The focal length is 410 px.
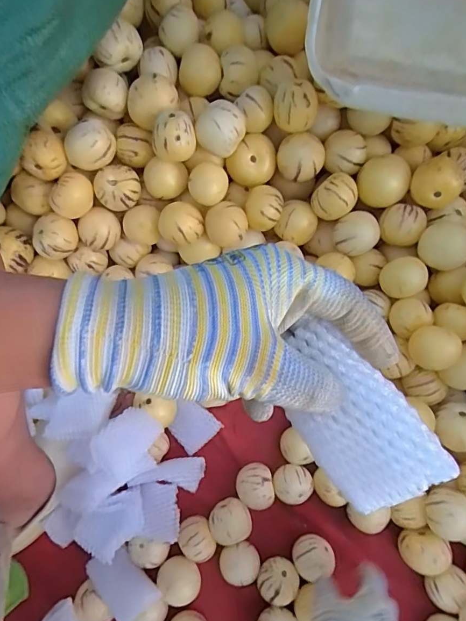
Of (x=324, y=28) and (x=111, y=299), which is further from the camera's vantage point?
(x=324, y=28)

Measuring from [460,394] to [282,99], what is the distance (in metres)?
0.46

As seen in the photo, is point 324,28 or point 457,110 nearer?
point 457,110

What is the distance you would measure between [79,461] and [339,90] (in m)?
0.51

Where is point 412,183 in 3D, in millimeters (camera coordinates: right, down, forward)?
(223, -156, 524)

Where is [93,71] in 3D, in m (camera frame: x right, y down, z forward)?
(-0.177, -0.300, 0.526)

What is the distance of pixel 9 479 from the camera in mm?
437

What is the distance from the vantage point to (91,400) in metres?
0.50

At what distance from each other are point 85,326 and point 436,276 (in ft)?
1.68

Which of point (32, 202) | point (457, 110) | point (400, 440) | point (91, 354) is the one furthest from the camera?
point (32, 202)

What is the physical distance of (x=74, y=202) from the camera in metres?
0.53

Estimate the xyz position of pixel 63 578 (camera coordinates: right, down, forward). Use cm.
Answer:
(-23.0, 36.5, 54.3)

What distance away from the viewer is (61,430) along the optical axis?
48.3 centimetres

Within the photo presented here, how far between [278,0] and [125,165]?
31.1 cm

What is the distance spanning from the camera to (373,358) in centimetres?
21.2

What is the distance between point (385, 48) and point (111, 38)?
318 mm

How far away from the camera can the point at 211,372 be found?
162 mm

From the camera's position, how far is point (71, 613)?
0.49 meters

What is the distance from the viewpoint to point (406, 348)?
538mm

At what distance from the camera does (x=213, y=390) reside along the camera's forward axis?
0.551 feet

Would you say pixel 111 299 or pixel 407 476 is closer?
pixel 111 299

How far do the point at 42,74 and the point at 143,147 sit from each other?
5.61 inches

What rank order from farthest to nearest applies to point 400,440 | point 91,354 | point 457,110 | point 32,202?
point 32,202 > point 457,110 > point 400,440 > point 91,354
